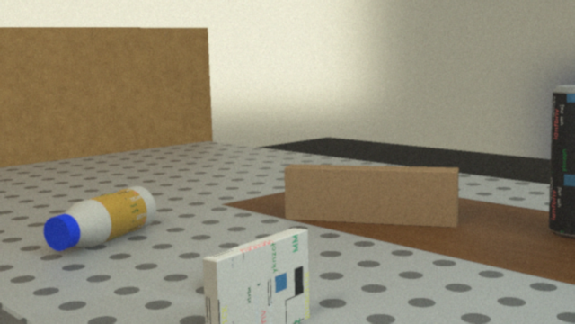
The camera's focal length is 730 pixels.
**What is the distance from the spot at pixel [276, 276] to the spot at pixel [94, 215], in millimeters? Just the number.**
262

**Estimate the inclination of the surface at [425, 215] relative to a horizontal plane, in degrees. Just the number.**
90

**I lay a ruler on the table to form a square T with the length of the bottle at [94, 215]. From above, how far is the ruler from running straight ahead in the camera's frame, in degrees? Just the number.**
64

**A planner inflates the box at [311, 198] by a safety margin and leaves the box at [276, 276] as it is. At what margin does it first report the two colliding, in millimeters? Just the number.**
256

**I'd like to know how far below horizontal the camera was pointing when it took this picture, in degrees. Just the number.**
9

